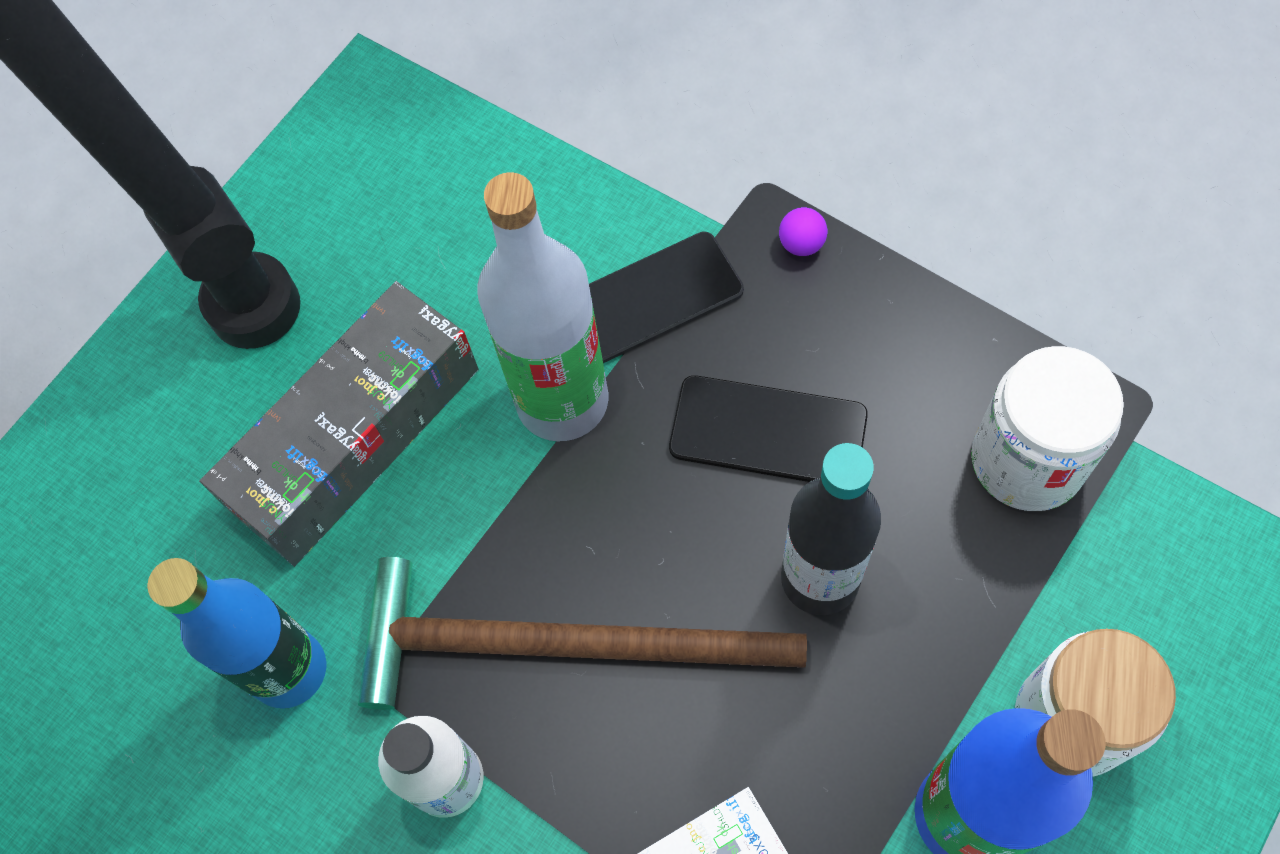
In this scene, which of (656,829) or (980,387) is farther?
(980,387)

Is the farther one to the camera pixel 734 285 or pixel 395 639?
pixel 734 285

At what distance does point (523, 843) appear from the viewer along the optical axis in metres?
0.950

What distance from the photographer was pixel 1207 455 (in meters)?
1.817

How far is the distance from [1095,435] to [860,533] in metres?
0.192

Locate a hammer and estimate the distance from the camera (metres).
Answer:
(542, 639), 0.979 metres

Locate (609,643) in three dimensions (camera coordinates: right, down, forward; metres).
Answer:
(-0.022, 0.158, 0.975)

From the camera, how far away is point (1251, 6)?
210.3cm

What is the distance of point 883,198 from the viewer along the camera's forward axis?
2002mm

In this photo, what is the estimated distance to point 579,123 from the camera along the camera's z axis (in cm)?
208.3

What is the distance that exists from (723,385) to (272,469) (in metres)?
0.355

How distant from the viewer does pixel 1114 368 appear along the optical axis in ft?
6.149

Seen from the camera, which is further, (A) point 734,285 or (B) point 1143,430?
(B) point 1143,430

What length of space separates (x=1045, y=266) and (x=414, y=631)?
1.279 m

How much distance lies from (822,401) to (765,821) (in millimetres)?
328

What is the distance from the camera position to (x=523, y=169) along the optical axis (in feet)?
3.845

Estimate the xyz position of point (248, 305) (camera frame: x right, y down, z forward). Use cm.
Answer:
(-31.7, -9.8, 108.1)

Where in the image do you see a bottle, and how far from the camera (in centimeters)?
(430, 767), 85.7 centimeters

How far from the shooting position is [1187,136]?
201.6 cm
